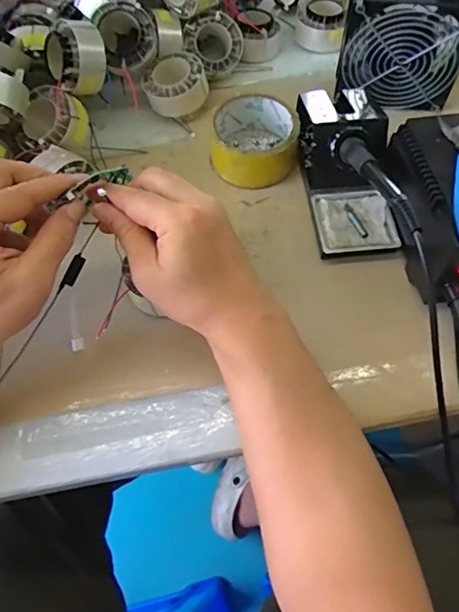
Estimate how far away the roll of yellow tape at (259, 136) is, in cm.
47.8
